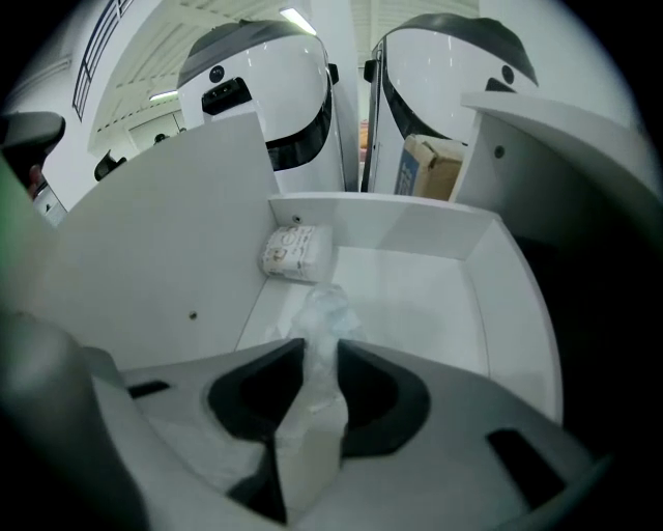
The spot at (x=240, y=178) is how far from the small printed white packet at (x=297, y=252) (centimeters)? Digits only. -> 10.5
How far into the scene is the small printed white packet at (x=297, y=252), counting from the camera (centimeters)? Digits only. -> 18.6
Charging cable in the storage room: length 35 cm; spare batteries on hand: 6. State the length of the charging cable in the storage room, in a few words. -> 35 cm
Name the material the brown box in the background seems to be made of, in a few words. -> Cardboard
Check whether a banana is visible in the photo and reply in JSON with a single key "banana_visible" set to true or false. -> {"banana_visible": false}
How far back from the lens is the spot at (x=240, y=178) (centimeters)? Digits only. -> 14.3
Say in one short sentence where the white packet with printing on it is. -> The printed white packet is in the corner of the white open-topped bin.
